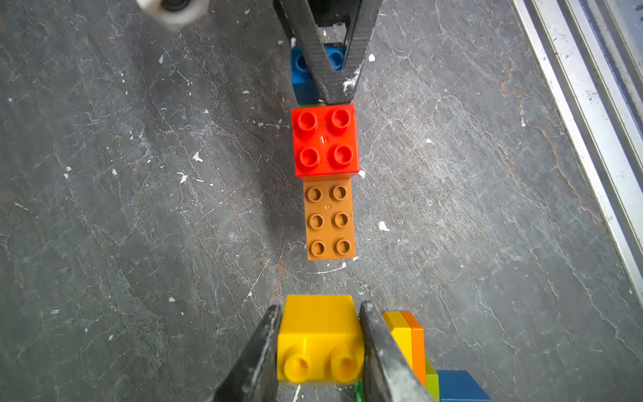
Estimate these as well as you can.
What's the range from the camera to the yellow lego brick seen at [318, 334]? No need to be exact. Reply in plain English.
Judging by eye, the yellow lego brick seen at [318, 334] is 0.08 metres from the camera.
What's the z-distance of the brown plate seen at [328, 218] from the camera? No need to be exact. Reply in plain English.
From the viewpoint of this photo, the brown plate seen at [328, 218] is 0.13 metres away.
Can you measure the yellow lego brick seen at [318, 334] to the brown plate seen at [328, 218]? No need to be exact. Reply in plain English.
The distance of the yellow lego brick seen at [318, 334] from the brown plate seen at [328, 218] is about 0.06 metres.
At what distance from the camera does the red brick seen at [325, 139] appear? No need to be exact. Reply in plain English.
From the viewpoint of this photo, the red brick seen at [325, 139] is 0.11 metres away.
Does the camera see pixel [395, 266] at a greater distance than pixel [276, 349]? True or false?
True
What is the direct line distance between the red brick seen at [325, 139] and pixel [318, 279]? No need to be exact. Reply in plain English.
Going straight from the red brick seen at [325, 139] to pixel [318, 279] covers 0.14 metres.
